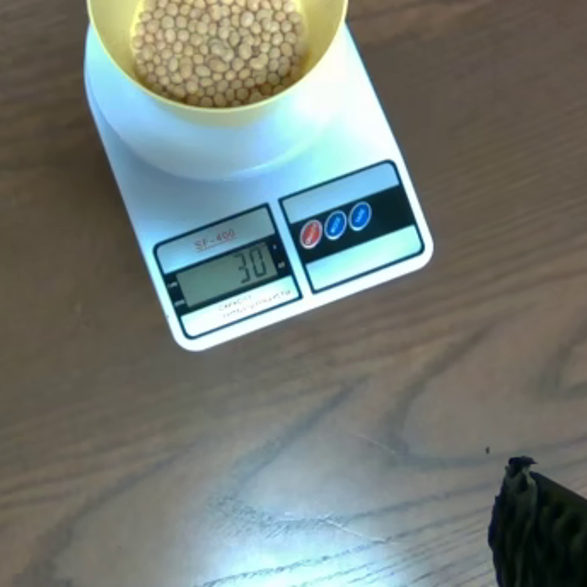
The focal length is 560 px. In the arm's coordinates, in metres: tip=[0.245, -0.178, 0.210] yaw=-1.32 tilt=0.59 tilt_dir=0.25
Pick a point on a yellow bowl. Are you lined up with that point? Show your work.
Yellow bowl: pixel (115, 31)
Spot straight below the gripper: (232, 420)
Offset right in the image ≈ -0.058 m
Offset up in the image ≈ 0.191 m
Image right, in the arm's axes = (cos(yaw), sin(yaw)) = (cos(-1.32), sin(-1.32)) = (0.248, -0.969)
Image up, in the arm's axes = (-sin(yaw), cos(yaw)) = (0.969, 0.248)
Move = offset right × image right + offset up × image up = -0.058 × (0.248, -0.969) + 0.191 × (0.969, 0.248) = (0.171, 0.104) m
Goal = tip + move = (0.245, -0.178) + (0.171, 0.104) = (0.416, -0.074) m
Distance to move = √(0.171² + 0.104²) = 0.200 m
Lined up (within 0.02 m)? 0.200 ≥ 0.02, so no
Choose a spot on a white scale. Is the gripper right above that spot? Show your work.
White scale: pixel (277, 229)
Spot straight below the gripper: (232, 420)
Offset right in the image ≈ 0.024 m
Offset up in the image ≈ 0.104 m
Image right, in the arm's axes = (cos(yaw), sin(yaw)) = (cos(-1.32), sin(-1.32)) = (0.248, -0.969)
Image up, in the arm's axes = (-sin(yaw), cos(yaw)) = (0.969, 0.248)
Move = offset right × image right + offset up × image up = 0.024 × (0.248, -0.969) + 0.104 × (0.969, 0.248) = (0.107, 0.003) m
Goal = tip + move = (0.245, -0.178) + (0.107, 0.003) = (0.352, -0.175) m
Distance to move = √(0.107² + 0.003²) = 0.107 m
Lined up (within 0.02 m)? 0.107 ≥ 0.02, so no
